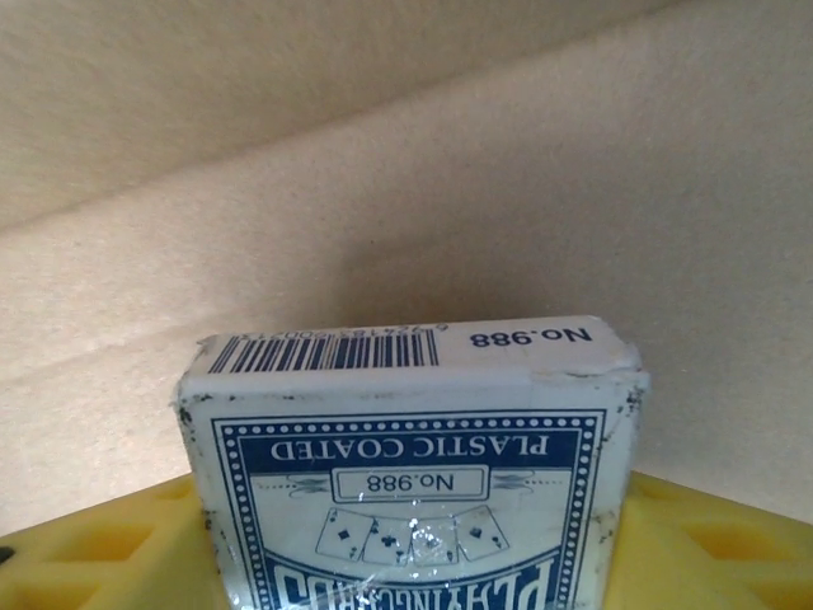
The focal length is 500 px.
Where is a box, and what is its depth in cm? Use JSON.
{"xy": [427, 467], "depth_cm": 6.7}
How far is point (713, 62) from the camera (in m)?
0.109
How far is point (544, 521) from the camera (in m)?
0.069
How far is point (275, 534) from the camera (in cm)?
7.0
